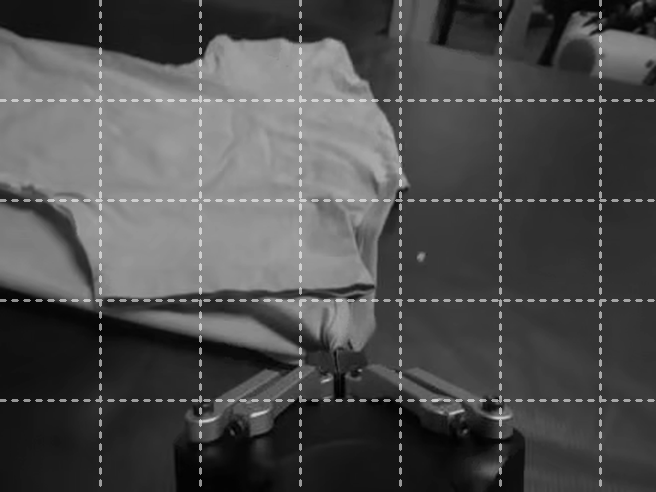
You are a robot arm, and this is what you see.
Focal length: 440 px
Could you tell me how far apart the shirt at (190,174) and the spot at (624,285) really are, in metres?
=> 0.314
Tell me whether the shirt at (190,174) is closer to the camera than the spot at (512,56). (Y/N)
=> Y
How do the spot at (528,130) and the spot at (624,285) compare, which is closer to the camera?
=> spot at (624,285)
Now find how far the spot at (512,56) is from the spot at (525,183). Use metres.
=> 1.195
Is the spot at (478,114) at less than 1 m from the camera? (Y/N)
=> Y
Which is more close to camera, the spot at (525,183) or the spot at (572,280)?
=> spot at (572,280)
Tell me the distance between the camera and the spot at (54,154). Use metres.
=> 0.316
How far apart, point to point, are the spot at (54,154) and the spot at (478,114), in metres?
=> 0.385
